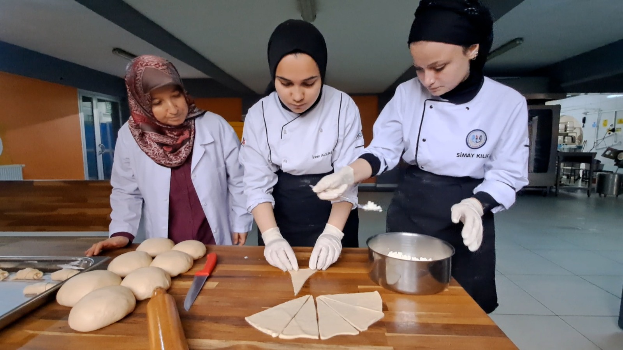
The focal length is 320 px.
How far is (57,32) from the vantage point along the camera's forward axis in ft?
12.0

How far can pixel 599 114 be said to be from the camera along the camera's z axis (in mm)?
8328

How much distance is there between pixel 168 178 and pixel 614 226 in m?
4.84

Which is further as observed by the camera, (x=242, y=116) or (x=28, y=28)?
(x=242, y=116)

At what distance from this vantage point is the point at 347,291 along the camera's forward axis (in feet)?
2.48

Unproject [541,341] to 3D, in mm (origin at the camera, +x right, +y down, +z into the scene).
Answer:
(1155, 837, 1621)

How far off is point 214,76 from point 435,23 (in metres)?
5.23

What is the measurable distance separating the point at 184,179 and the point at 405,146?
0.83m

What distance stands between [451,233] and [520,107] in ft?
1.39

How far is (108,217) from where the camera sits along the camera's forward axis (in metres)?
2.52

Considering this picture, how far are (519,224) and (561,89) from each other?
340 cm

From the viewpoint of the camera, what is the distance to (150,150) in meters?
1.20

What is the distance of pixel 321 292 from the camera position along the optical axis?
0.75m

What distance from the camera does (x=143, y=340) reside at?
585 millimetres

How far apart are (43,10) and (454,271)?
403 centimetres

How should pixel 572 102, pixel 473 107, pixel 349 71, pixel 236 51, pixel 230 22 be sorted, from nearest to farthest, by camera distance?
pixel 473 107
pixel 230 22
pixel 236 51
pixel 349 71
pixel 572 102

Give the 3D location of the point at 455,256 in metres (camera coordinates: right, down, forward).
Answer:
(0.46, 0.26, 1.04)

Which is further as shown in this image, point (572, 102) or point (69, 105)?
point (572, 102)

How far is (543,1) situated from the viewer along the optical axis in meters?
3.00

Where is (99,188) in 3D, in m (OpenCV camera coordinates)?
(-1.61, 0.10, 2.45)

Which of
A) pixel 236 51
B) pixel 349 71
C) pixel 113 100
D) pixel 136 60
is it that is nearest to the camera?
pixel 136 60

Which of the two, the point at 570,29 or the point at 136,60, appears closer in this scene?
the point at 136,60

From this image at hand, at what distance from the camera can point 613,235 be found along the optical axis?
3432 mm
